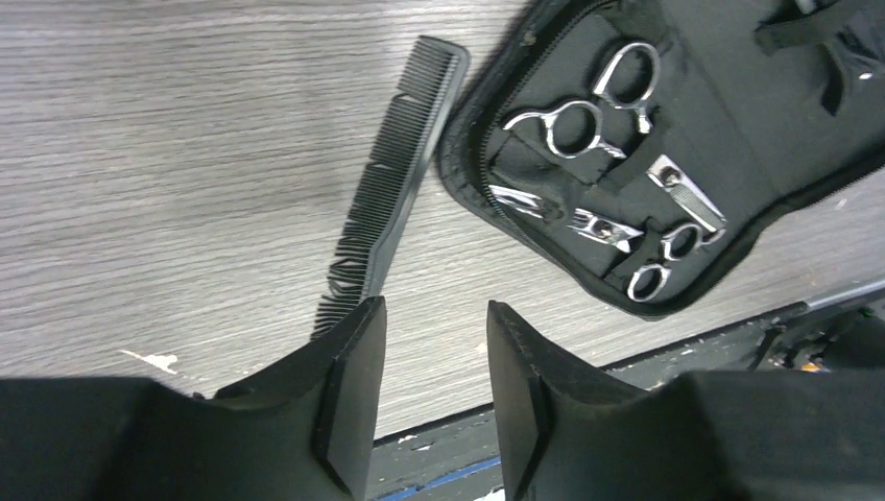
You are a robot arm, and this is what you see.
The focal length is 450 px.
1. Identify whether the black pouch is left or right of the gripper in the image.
The black pouch lies to the gripper's right.
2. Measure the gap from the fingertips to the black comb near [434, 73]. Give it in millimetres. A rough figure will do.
The black comb is located 83 millimeters from the end effector's fingertips.
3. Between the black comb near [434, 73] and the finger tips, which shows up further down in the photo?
The finger tips are further down in the photo.
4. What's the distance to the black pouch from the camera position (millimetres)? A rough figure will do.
The z-distance from the camera to the black pouch is 234 millimeters.
